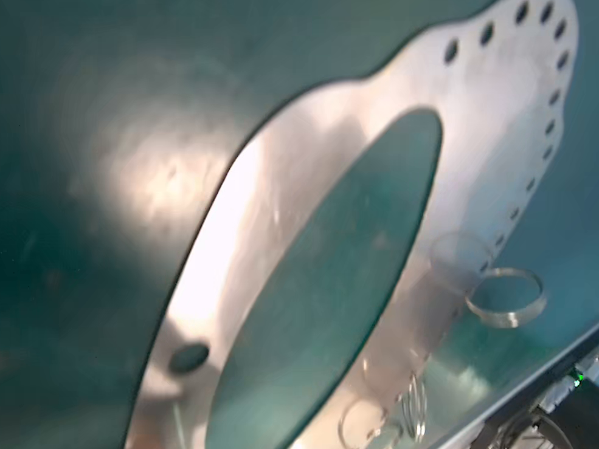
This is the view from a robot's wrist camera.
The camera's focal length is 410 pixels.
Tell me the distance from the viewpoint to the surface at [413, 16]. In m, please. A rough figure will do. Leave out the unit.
0.07

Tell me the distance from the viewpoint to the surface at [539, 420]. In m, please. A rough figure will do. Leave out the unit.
0.37

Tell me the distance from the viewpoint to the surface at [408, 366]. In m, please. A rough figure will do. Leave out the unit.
0.16

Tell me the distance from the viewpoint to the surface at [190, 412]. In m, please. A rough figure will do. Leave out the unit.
0.09

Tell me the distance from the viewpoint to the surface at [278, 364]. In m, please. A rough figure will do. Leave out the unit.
0.10

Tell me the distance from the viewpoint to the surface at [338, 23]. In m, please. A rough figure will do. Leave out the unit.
0.06

